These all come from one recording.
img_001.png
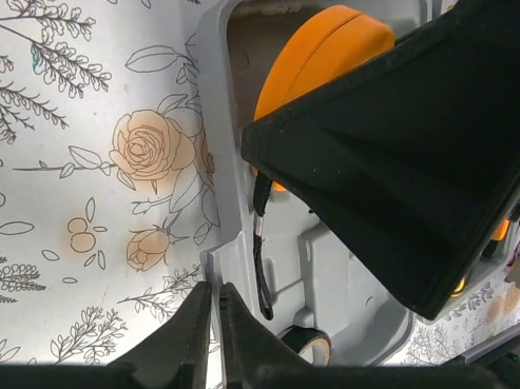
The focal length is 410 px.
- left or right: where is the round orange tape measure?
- right
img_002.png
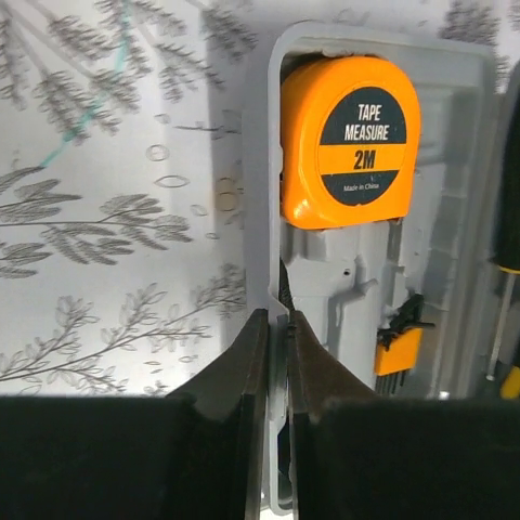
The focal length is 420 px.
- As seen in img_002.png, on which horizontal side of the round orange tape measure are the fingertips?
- left
